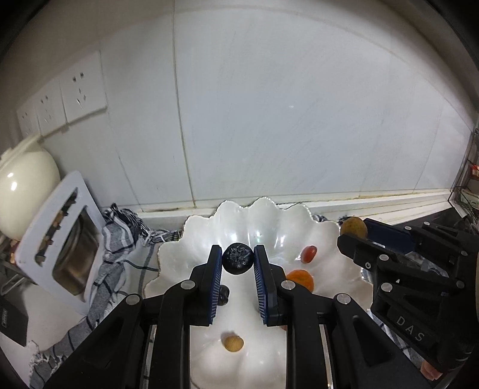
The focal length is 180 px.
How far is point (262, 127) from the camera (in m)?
0.235
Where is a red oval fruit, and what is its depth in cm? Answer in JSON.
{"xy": [308, 253], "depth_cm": 26.5}
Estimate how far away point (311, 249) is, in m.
0.265
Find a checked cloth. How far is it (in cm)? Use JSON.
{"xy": [120, 239], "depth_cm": 25.9}
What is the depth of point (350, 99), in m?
0.205
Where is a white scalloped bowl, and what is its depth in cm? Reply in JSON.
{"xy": [325, 236], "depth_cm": 26.0}
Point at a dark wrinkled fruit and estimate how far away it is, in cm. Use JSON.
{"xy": [238, 262], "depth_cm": 11.6}
